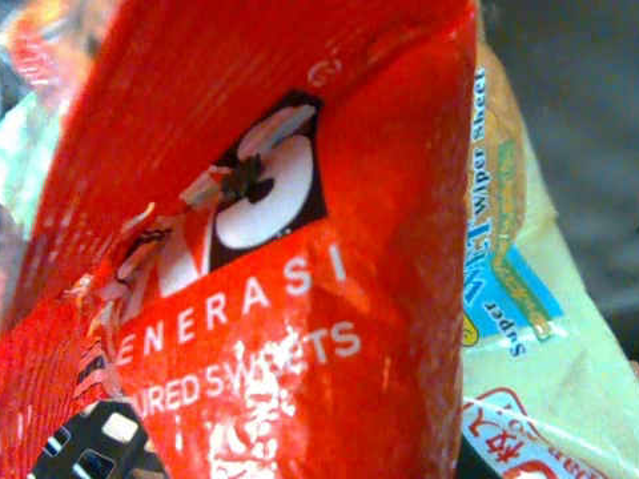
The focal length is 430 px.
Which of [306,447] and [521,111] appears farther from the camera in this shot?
[521,111]

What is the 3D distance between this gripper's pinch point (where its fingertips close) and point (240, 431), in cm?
4.2

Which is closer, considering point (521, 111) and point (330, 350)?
point (330, 350)

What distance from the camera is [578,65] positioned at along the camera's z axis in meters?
0.161

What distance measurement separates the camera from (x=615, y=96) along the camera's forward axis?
0.537 ft

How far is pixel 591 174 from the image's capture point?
7.03 inches

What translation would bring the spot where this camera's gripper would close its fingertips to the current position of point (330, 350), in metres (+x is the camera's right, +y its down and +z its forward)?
(-0.006, -0.020, -0.040)

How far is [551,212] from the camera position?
0.616ft

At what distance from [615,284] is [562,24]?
0.124 meters

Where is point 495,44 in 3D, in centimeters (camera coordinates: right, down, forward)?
(6.9, -7.6, 16.3)

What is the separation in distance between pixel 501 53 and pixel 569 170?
0.194 ft

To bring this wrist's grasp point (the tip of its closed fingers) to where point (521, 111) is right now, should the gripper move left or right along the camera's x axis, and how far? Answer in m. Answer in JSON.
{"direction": "right", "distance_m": 0.076}

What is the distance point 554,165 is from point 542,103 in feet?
0.092

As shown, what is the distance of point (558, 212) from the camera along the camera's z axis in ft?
0.616

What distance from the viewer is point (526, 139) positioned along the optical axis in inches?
6.91

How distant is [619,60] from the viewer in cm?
15.8

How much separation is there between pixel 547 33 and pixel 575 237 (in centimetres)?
9.1

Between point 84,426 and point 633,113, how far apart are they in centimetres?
30.0

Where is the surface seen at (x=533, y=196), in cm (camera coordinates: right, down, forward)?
(9.5, -1.9, 18.5)

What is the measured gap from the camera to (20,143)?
17.8cm

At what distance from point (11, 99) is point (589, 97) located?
0.787 ft

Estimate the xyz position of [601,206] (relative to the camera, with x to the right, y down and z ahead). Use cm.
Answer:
(12.7, -1.5, 18.4)

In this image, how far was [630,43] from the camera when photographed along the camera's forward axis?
0.155m
